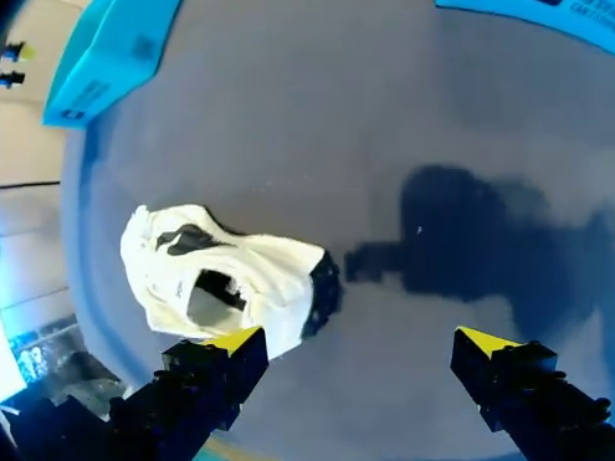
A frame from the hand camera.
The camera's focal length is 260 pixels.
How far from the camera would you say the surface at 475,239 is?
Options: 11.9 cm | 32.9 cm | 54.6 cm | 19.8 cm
19.8 cm
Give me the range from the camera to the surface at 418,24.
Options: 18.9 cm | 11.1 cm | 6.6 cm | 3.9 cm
18.9 cm
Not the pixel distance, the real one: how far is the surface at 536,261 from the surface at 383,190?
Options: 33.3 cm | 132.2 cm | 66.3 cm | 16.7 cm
16.7 cm
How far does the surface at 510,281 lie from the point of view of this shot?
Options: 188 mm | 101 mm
188 mm
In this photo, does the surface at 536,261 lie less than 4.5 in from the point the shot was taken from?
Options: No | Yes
No
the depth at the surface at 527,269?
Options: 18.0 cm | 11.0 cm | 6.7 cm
18.0 cm
